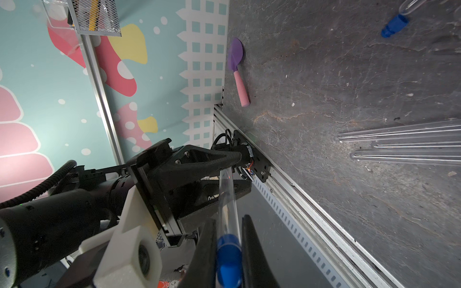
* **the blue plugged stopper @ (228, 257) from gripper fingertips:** 3.0cm
